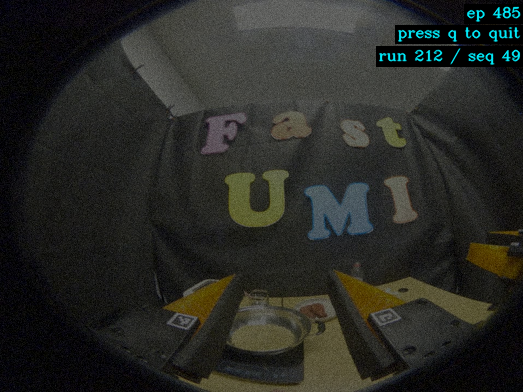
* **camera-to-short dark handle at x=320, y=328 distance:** 44 cm
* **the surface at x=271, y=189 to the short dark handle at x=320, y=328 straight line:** 80 cm
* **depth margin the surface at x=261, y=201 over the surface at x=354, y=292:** 86 cm
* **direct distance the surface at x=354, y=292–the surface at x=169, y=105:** 186 cm
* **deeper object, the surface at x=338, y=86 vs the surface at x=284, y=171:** the surface at x=338, y=86
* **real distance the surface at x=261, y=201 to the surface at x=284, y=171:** 23 cm
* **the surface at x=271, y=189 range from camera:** 94 cm
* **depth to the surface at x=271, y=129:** 108 cm
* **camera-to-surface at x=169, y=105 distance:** 129 cm
